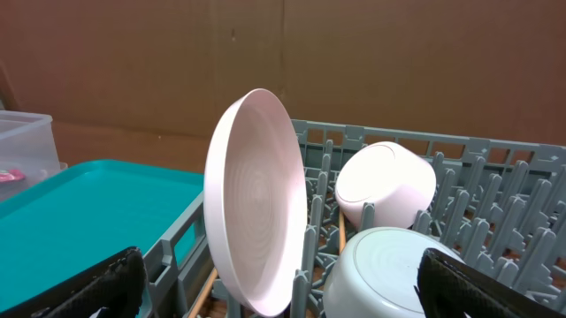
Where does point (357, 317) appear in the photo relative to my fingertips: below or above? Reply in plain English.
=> In the photo, point (357, 317) is below the fingertips.
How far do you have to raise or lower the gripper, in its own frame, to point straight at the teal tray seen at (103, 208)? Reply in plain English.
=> The TCP, moving up or down in gripper coordinates to center on the teal tray seen at (103, 208), needs to go 6.8 inches down.
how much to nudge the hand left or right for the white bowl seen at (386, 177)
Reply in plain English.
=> Lining my fingers up with the white bowl seen at (386, 177) takes a sideways move of 4.4 inches right.
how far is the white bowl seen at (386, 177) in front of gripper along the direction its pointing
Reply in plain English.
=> For the fingertips to be even with the white bowl seen at (386, 177), the arm must advance 7.8 inches.
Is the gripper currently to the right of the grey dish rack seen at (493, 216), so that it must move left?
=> no
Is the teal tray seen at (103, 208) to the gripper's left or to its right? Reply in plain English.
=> For alignment with the teal tray, the direction of travel is left.
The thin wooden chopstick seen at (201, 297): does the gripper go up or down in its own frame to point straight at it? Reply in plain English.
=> In the gripper's own frame, the vertical direction toward the thin wooden chopstick seen at (201, 297) is down.
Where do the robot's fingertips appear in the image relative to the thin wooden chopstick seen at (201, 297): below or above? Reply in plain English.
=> In the image, the robot's fingertips are above the thin wooden chopstick seen at (201, 297).
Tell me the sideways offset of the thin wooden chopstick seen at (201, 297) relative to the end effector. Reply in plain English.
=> Measured left/right from the fingertips, the thin wooden chopstick seen at (201, 297) sits 3.0 inches left.
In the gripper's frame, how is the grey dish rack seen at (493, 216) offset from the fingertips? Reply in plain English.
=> Measured from the fingertips in the gripper's own frame, the grey dish rack seen at (493, 216) lies 11.3 inches right, 6.3 inches down and 9.7 inches forward.
